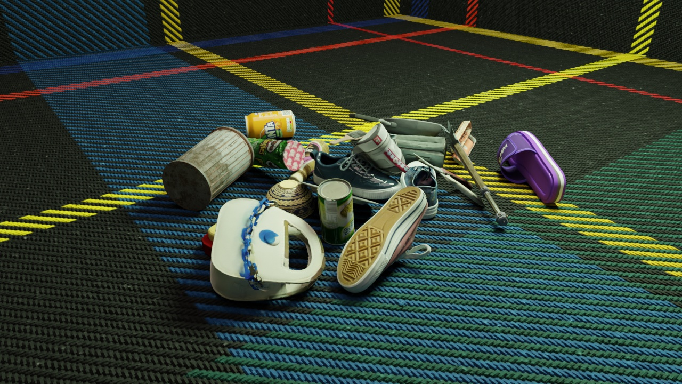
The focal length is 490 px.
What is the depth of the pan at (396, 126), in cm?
134.0
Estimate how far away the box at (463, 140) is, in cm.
135.1
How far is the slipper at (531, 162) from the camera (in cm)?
118.5
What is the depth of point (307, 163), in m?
1.21
